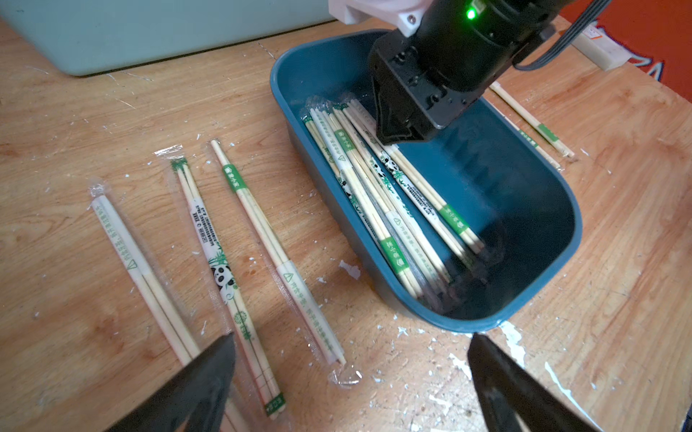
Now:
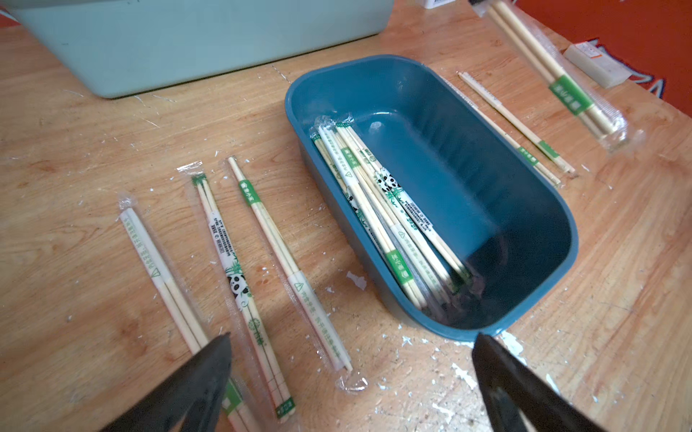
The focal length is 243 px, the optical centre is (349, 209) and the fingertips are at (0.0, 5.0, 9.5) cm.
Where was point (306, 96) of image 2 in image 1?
[294, 73]
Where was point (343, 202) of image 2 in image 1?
[335, 187]
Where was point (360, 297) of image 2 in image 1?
[353, 287]
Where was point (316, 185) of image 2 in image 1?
[306, 169]
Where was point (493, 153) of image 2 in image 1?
[493, 135]
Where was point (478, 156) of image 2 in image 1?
[476, 140]
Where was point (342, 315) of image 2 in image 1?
[335, 306]
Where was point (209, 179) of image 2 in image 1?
[190, 164]
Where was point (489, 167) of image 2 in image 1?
[487, 151]
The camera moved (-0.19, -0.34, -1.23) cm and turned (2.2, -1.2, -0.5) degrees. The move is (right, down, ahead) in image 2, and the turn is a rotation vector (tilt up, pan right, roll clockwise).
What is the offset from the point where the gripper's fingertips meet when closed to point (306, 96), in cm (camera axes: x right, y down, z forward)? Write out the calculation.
Match in image 1: (294, 73)
Lens distortion: small, but non-square pixels can throw off triangulation
Estimated depth ~ 23.5 cm
Right of the camera ~ -4.1 cm
Down from the camera ~ -10.3 cm
From the fingertips = (right, down, depth) - fingertips = (-4.1, -10.3, 23.5) - (0.0, 5.0, 9.5) = (-4.1, -15.3, 14.0) cm
Between the fingers? no
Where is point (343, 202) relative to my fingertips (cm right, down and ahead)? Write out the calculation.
Match in image 1: (335, 187)
Lens distortion: small
Corrected for the turn = (335, 187) rotated by (-2.2, 1.2, 0.5) degrees = (340, 196)
Shift in y = 196 - 202 = -6 px, too small to triangulate
Estimated depth ~ 16.6 cm
Right of the camera = (x - centre x) * depth / focal length = (343 - 349) * 16.6 / 243 = -0.4 cm
Down from the camera = (y - centre y) * depth / focal length = (202 - 209) * 16.6 / 243 = -0.5 cm
From the fingertips = (right, down, depth) - fingertips = (-0.4, -0.5, 16.6) - (0.0, 5.0, 9.5) = (-0.4, -5.5, 7.1) cm
Between the fingers? no
